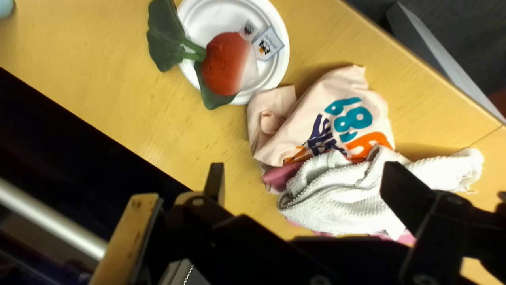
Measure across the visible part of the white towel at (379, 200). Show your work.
True size ≈ 11.8 cm
Edges: (378, 231), (381, 146)
Size in the image = sqrt((381 - 378)^2 + (231 - 146)^2) = 85 px
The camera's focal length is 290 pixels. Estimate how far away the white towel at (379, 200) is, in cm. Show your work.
Depth = focal length * true size / size in the image = 290 * 11.8 / 85 = 40.3 cm
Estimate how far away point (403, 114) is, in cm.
41.2
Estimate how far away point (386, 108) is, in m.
0.398
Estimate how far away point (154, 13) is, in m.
0.416
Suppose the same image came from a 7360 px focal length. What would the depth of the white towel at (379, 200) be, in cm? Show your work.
Depth = focal length * true size / size in the image = 7360 * 11.8 / 85 = 1021.7 cm
